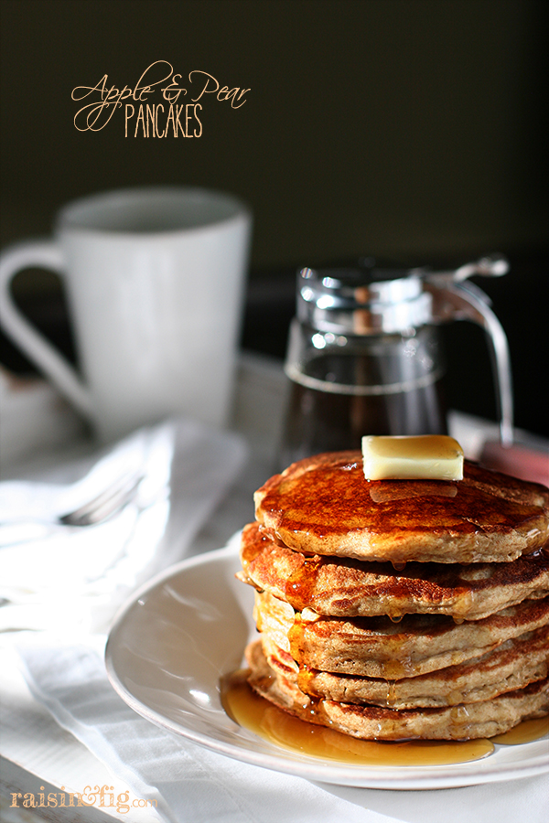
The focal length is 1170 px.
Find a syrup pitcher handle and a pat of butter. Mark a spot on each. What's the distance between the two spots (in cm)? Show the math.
Syrup pitcher handle: at (483, 315), depth ≈ 48.2 cm
Pat of butter: at (413, 458), depth ≈ 35.3 cm
Difference in the image plane ≈ 7.0 cm
Depth difference = 48.2 - 35.3 = 12.9 cm
Straight-line distance = √(difference in the image plane² + depth difference²) = √(7.0² + 12.9²) = 14.7 cm
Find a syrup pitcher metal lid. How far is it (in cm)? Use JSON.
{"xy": [408, 307], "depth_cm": 46.5}
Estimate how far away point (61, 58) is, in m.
0.450
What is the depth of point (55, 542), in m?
0.461
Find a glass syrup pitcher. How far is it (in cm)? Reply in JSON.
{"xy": [381, 352], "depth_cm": 46.9}
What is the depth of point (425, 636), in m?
0.337
